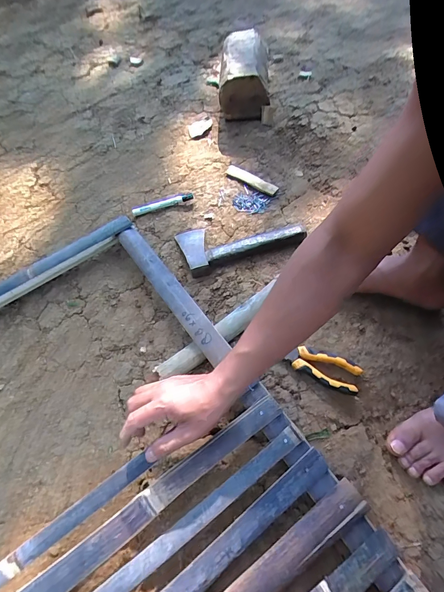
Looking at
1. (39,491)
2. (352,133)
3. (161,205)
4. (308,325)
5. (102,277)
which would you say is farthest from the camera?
(352,133)

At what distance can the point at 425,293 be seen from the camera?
0.561m

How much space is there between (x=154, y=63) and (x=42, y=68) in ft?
1.581

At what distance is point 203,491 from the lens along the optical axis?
0.493 meters

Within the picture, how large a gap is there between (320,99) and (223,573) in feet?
3.706

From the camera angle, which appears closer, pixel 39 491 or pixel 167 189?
pixel 39 491

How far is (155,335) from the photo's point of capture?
0.625 meters

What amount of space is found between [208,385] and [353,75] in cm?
114.2

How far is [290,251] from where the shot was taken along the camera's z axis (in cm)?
69.4

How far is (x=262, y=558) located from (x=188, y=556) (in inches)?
4.31

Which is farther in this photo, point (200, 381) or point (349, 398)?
point (349, 398)

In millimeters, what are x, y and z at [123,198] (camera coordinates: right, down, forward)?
(-238, -235, 816)

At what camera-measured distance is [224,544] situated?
428 mm

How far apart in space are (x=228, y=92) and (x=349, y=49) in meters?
0.638

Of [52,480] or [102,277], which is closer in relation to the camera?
[52,480]

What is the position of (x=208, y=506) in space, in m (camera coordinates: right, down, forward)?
(-0.018, 0.275, 0.443)

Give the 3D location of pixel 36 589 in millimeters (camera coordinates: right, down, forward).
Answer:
(-225, 357, 411)

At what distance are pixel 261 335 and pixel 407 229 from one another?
19.7 cm

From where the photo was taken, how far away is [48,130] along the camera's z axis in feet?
3.391

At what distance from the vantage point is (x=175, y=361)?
57.4 cm

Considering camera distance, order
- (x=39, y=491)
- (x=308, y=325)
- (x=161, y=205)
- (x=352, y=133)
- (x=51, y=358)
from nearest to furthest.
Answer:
(x=308, y=325) < (x=39, y=491) < (x=51, y=358) < (x=161, y=205) < (x=352, y=133)

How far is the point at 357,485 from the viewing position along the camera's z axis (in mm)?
483

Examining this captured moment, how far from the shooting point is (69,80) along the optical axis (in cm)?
118.5
